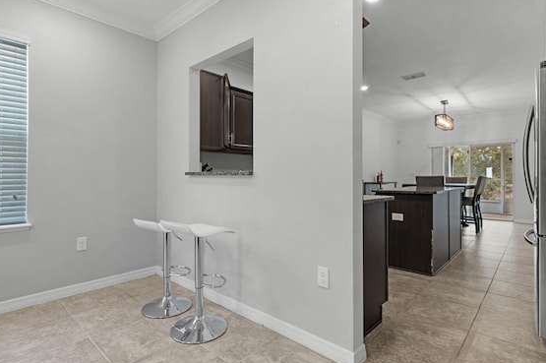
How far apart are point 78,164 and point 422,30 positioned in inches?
148

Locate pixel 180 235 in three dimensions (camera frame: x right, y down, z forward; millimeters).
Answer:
(-936, 546, 3156)

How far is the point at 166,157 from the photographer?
3.28 metres

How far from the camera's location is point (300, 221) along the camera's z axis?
2.04 m

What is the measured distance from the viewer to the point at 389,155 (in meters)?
8.88

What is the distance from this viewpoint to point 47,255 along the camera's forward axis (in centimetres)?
271

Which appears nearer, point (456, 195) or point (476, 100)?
point (456, 195)

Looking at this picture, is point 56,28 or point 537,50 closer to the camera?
point 56,28

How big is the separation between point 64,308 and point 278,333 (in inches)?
70.5

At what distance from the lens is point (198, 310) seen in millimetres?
2218

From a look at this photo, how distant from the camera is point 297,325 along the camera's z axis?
2.06m

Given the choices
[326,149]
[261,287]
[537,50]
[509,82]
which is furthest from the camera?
[509,82]

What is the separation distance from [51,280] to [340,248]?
2.55m

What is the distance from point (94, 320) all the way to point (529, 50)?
5.45 m

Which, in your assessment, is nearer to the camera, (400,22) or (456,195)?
(400,22)

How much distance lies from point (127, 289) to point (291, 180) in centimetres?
203

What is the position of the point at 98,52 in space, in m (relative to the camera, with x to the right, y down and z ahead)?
(-1.68, -1.25, 2.97)

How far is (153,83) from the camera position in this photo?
338cm

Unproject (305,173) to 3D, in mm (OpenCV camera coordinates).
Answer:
(208, -52, 2004)

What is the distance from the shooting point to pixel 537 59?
4.12m

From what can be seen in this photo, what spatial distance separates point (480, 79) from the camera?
198 inches

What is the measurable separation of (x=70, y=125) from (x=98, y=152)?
0.34 m

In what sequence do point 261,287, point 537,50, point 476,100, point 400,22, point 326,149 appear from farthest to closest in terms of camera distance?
point 476,100 > point 537,50 > point 400,22 > point 261,287 > point 326,149
